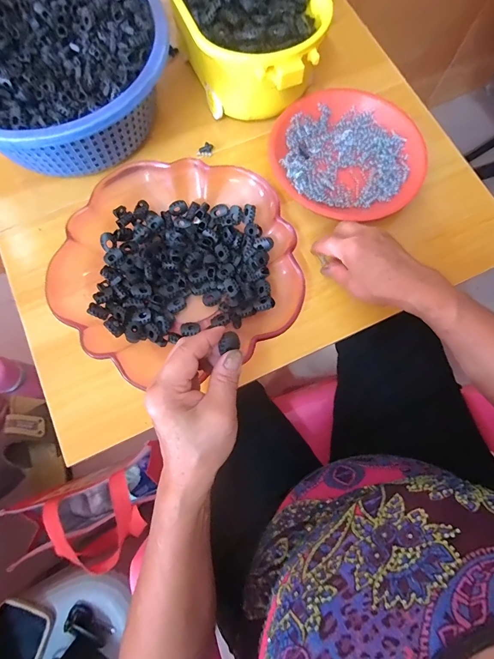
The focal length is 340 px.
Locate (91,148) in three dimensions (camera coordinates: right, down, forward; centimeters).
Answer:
(-17.7, -20.6, 39.1)

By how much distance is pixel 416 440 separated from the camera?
49.4 centimetres

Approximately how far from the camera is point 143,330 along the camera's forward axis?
36.5cm

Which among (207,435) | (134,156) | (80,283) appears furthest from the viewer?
(134,156)

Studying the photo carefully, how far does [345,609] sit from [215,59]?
0.52m

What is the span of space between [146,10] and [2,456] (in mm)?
841

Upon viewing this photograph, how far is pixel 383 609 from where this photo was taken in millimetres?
204

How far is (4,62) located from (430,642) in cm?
60.6

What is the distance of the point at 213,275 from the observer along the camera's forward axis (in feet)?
1.28

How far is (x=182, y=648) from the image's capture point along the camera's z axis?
24.7 centimetres

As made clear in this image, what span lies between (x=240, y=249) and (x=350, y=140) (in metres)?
0.22

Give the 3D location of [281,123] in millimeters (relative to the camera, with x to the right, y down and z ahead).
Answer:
(44, -266, 444)

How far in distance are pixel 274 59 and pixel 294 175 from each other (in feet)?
0.39

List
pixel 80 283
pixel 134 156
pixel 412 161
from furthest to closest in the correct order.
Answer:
pixel 134 156, pixel 412 161, pixel 80 283

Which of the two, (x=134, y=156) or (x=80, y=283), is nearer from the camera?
(x=80, y=283)

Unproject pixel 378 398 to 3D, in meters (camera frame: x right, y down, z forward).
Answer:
(0.198, 0.103, 0.516)

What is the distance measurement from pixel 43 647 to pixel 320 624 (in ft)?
1.58

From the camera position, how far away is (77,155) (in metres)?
0.39

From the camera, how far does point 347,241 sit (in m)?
0.34

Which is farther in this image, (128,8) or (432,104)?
(432,104)

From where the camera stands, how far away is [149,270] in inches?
14.95

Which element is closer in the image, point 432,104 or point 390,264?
point 390,264

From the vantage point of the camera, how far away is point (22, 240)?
42.1cm
